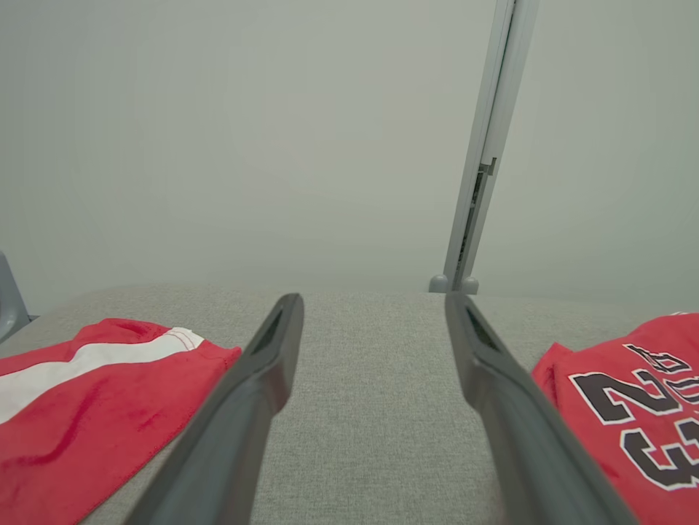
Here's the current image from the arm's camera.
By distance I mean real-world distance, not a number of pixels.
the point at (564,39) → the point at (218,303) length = 72.2 cm
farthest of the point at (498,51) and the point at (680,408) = The point at (498,51)
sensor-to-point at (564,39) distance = 61.0 cm
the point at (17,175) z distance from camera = 71.9 cm
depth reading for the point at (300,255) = 78.6 cm
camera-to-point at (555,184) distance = 71.1 cm
